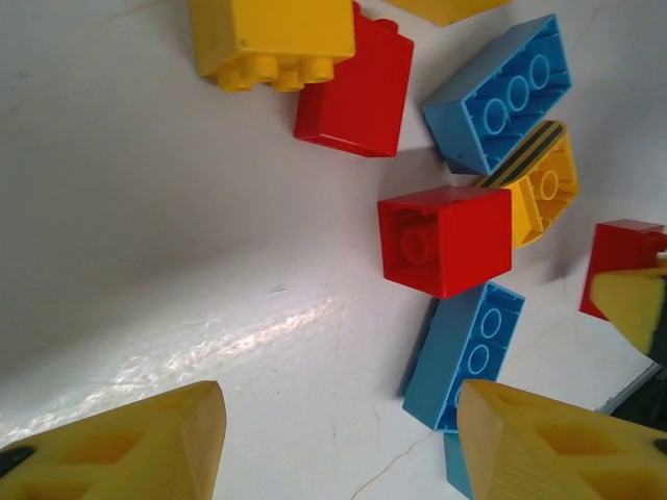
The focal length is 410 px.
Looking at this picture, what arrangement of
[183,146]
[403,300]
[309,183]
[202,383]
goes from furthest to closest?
[403,300] → [309,183] → [183,146] → [202,383]

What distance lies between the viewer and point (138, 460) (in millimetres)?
61

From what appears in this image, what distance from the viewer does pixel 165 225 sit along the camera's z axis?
0.115 meters

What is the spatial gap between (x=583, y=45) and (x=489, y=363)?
0.567ft

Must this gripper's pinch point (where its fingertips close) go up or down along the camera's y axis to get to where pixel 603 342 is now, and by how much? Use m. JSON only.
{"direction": "down", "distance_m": 0.031}

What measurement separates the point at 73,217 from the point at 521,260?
19.9 cm

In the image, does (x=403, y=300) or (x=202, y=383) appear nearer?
(x=202, y=383)

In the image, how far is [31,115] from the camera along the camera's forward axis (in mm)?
95

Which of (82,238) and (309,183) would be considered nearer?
(82,238)

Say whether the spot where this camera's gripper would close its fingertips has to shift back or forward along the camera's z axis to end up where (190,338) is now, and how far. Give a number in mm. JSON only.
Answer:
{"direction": "forward", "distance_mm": 31}

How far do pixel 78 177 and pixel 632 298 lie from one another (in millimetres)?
217

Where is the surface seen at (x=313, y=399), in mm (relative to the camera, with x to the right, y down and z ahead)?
(-8, 57, 154)

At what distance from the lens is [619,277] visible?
18.8 cm

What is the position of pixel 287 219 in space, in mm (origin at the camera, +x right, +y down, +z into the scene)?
(-16, -10, 136)

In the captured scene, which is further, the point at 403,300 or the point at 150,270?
the point at 403,300

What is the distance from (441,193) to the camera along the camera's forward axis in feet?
0.514

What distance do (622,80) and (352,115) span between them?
8.32 inches

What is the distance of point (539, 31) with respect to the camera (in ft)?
0.528

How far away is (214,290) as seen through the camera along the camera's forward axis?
12.6cm

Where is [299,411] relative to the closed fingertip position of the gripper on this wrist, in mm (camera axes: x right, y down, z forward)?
(-14, 26, 58)

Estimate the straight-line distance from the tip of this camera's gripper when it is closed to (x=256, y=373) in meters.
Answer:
0.054

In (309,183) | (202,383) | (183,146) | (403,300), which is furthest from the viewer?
(403,300)

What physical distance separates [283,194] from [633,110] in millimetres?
247

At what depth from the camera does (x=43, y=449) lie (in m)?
0.064

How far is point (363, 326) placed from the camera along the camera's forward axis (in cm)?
16.2

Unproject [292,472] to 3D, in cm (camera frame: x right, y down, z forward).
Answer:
(-1.6, 8.5, 15.5)
